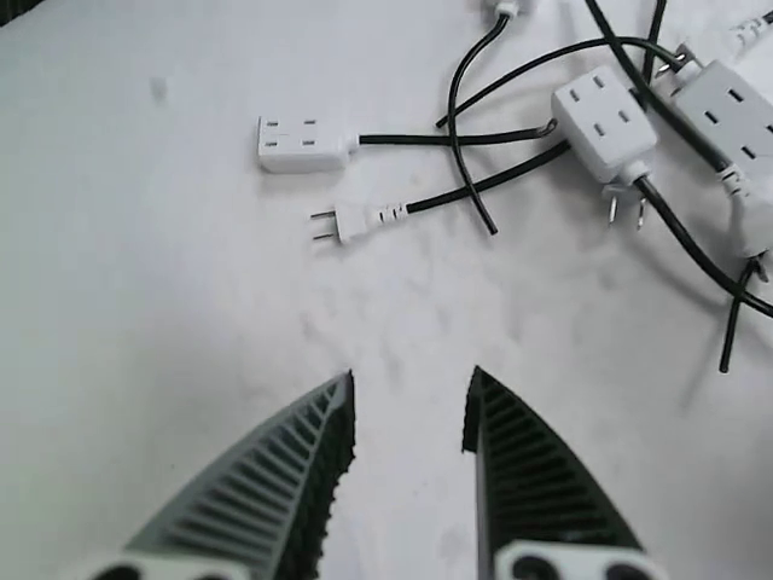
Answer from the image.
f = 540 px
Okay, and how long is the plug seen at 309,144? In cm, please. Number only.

5.4

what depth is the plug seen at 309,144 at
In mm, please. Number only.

296

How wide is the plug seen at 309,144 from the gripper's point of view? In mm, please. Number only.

30

